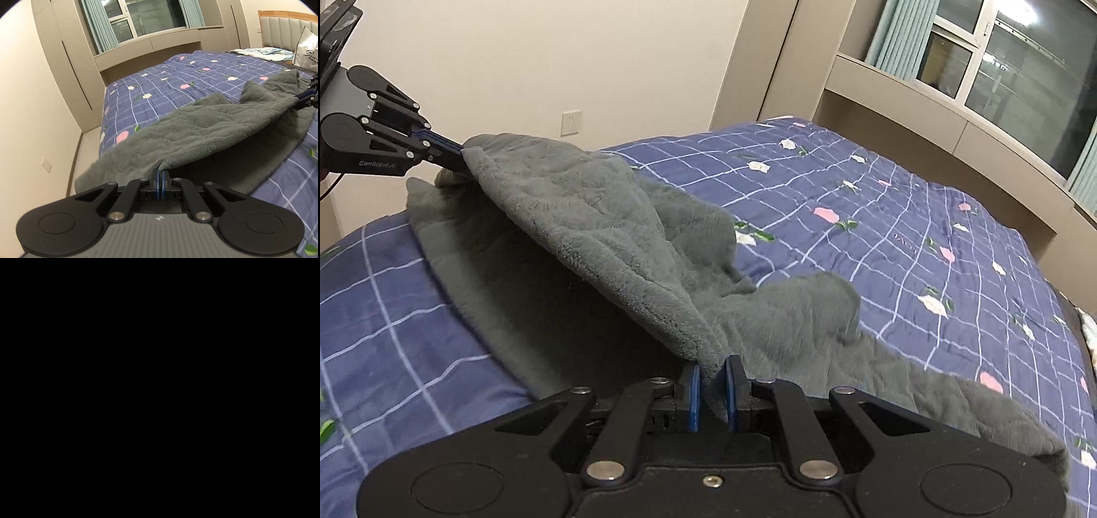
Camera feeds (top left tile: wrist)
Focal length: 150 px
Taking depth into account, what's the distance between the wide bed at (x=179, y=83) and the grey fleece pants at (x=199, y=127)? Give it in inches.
18.5 in
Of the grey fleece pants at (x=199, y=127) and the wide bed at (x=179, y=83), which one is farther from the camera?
The wide bed
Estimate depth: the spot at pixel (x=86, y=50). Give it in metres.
1.292 m
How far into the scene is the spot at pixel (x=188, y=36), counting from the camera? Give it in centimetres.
153.6 cm
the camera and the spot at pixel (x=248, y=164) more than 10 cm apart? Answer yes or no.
Yes
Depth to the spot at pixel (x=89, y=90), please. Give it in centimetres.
154.5 cm
